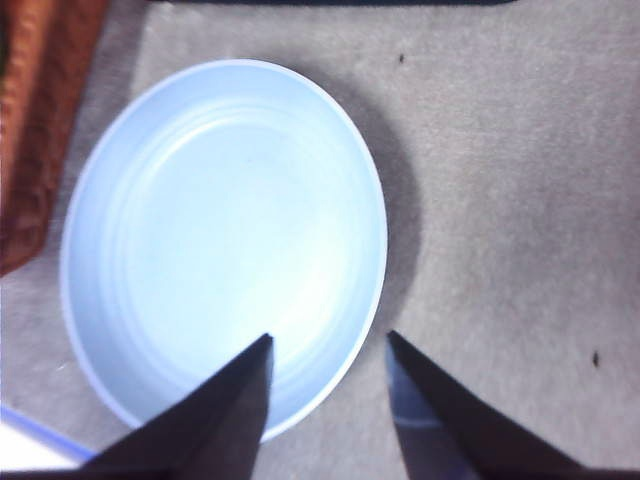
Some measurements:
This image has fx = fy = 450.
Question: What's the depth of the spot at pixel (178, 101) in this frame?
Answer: 26.5cm, roughly.

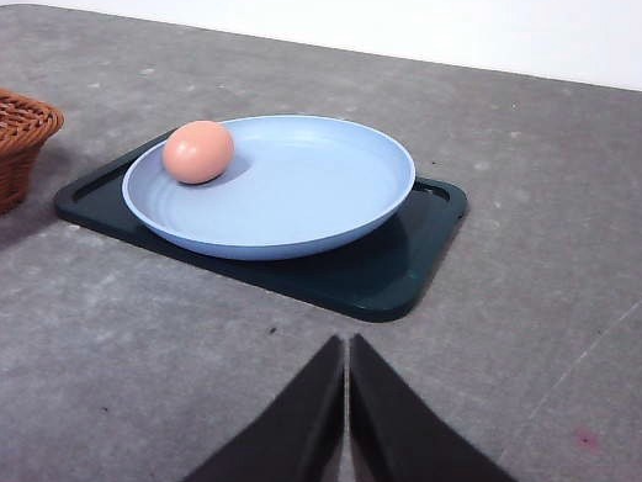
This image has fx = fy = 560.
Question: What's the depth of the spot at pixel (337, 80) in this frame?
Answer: 65.9cm, roughly.

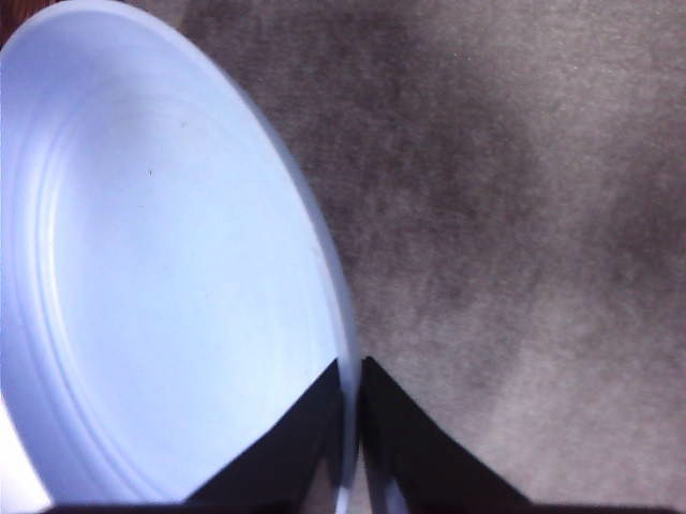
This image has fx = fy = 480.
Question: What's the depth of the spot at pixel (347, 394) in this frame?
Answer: 10.4cm, roughly.

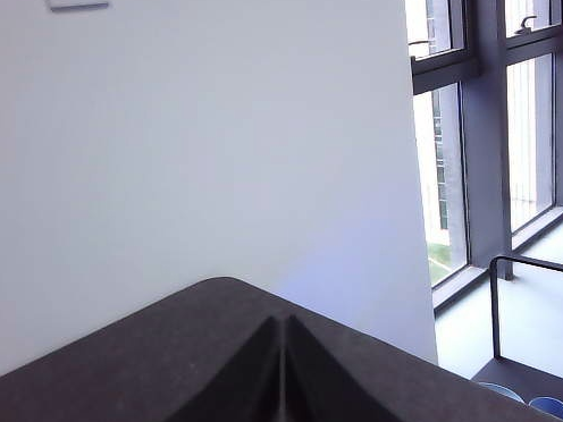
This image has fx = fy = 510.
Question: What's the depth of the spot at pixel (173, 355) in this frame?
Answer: 72.9cm, roughly.

